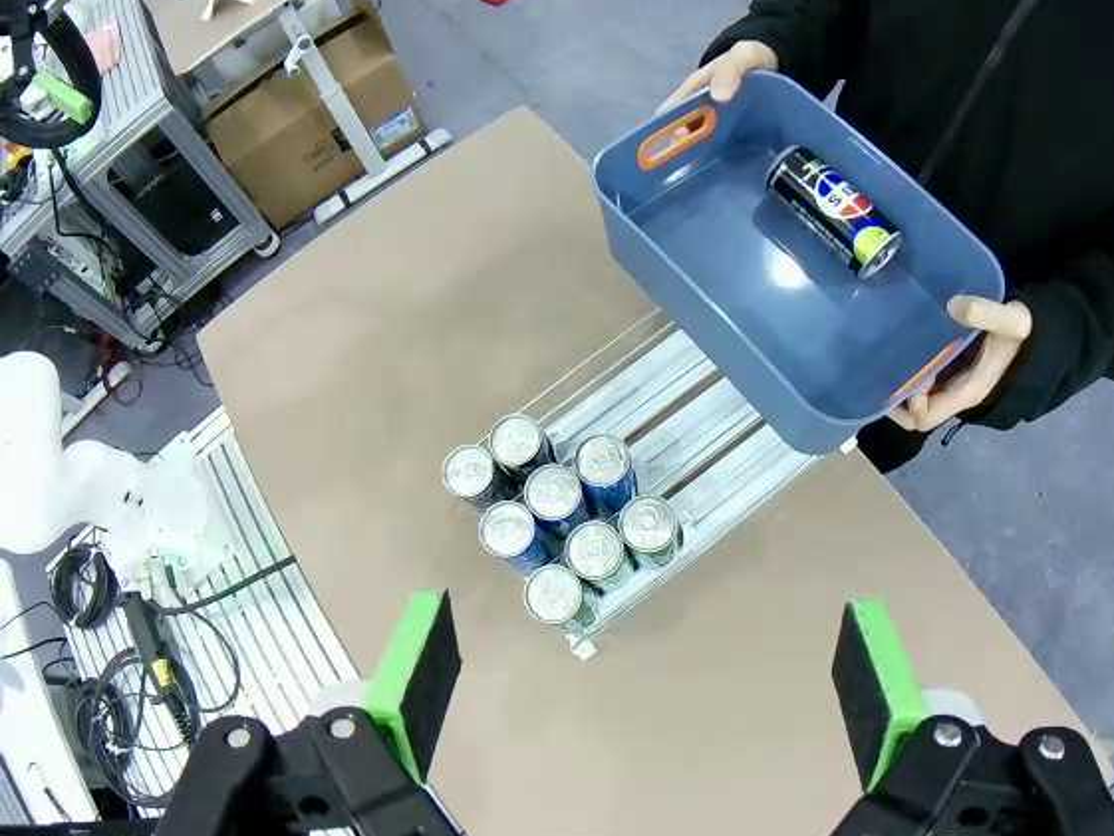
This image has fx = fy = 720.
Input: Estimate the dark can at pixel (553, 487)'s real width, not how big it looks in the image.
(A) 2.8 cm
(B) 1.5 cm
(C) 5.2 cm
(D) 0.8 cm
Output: (C)
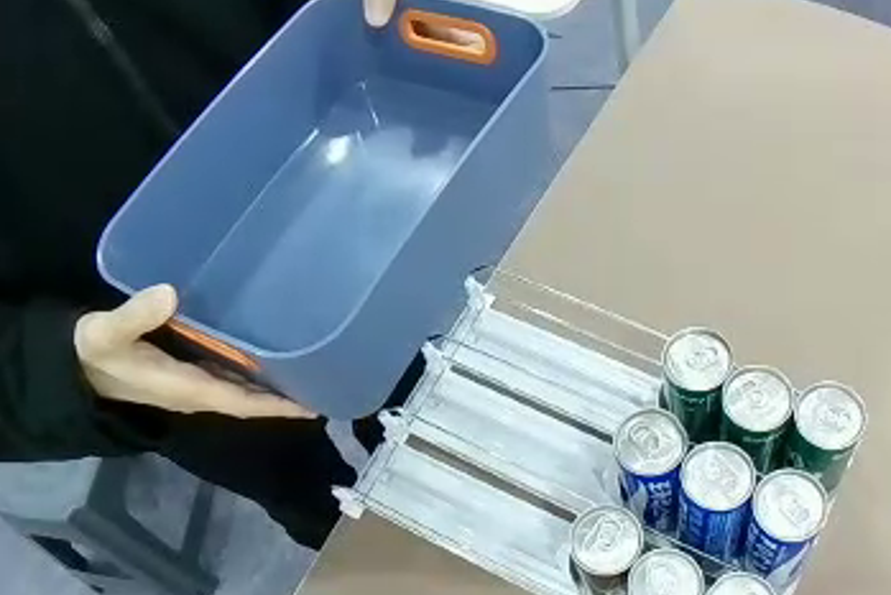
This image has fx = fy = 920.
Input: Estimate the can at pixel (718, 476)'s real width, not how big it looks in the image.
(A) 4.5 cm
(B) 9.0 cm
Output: (A)
